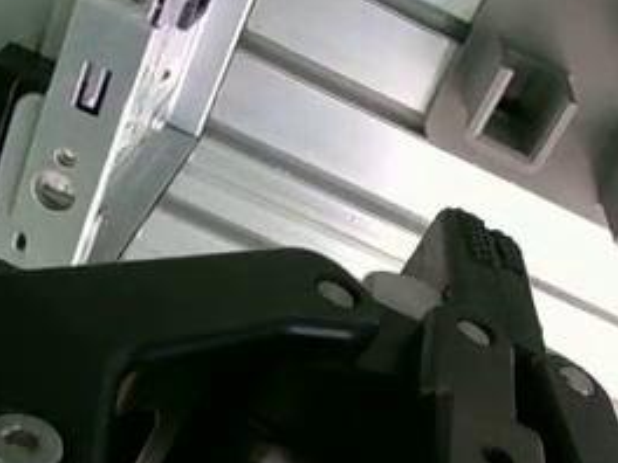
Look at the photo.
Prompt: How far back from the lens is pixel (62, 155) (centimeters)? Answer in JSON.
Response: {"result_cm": 21.0}

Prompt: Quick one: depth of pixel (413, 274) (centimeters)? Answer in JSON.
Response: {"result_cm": 16.1}

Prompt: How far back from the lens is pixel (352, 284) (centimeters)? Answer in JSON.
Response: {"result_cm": 11.9}

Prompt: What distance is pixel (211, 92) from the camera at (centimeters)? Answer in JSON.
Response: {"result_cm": 37.4}

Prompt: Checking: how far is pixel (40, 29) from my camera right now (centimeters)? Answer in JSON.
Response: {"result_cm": 21.2}

